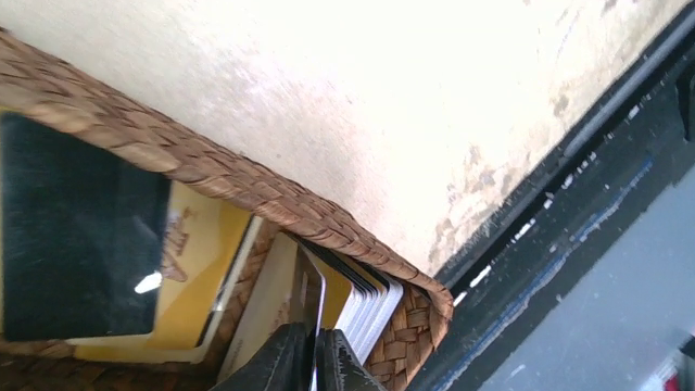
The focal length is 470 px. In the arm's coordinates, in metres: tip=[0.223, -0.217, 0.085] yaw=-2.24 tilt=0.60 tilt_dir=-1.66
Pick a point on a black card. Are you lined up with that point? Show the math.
Black card: pixel (75, 238)
Spot straight below the gripper: (231, 235)
Offset right in the image ≈ -0.058 m
Offset up in the image ≈ 0.014 m
Image right, in the arm's axes = (cos(yaw), sin(yaw)) = (cos(-2.24), sin(-2.24)) = (-0.620, -0.784)
Image up, in the arm's axes = (-sin(yaw), cos(yaw)) = (0.784, -0.620)
Move = offset right × image right + offset up × image up = -0.058 × (-0.620, -0.784) + 0.014 × (0.784, -0.620) = (0.047, 0.037) m
Target = tip + move = (0.223, -0.217) + (0.047, 0.037) = (0.270, -0.180) m
Distance to move = √(0.047² + 0.037²) = 0.060 m
Lined up (within 0.02 m)? 0.060 ≥ 0.02, so no
